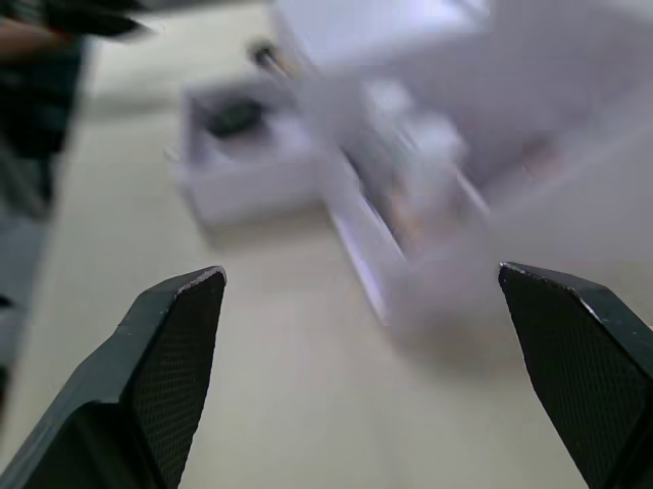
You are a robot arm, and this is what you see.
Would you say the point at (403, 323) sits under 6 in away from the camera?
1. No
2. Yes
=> 1
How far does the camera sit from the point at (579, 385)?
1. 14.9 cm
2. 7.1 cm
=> 2
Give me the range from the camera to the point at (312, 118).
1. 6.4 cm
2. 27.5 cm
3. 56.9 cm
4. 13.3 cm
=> 2
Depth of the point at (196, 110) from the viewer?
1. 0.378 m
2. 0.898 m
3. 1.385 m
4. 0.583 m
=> 1
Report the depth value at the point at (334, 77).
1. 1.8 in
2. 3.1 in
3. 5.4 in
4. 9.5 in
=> 4
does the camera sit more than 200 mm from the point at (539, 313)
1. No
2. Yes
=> 1
